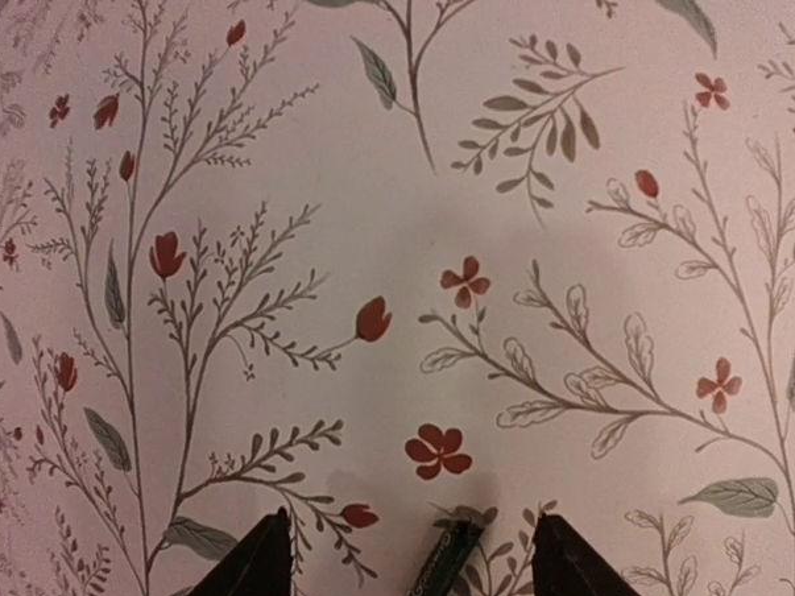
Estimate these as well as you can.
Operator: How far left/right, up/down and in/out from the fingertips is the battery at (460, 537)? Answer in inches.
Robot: 0.5 in to the right, 0.5 in down, 0.4 in forward.
